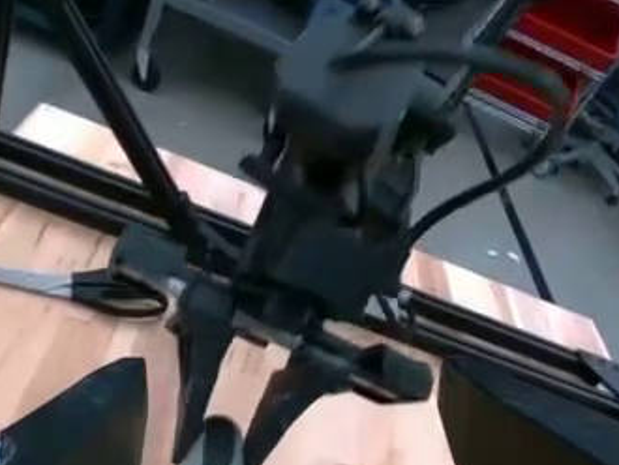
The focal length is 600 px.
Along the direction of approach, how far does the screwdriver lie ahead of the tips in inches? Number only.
5.6
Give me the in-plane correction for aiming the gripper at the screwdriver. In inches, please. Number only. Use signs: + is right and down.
[-0.8, +5.0]
